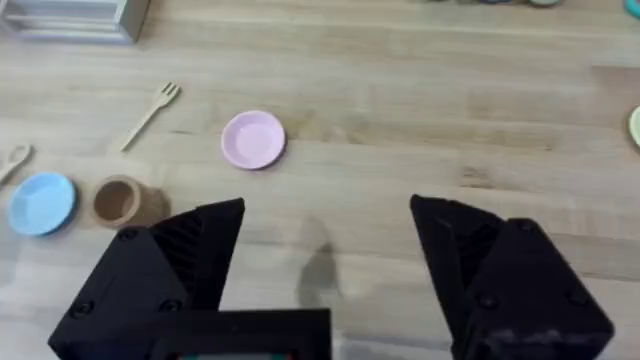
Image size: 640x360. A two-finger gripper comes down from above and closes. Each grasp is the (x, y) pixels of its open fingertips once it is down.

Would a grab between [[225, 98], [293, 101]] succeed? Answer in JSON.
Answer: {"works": false, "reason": "misses"}

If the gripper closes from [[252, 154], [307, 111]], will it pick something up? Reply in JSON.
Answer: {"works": false, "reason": "finger_hits_object"}

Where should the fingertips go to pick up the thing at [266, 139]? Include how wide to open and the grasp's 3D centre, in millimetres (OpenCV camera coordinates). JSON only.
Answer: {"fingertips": [[222, 159], [287, 126]], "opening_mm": 90, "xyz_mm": [-87, -40, 460]}

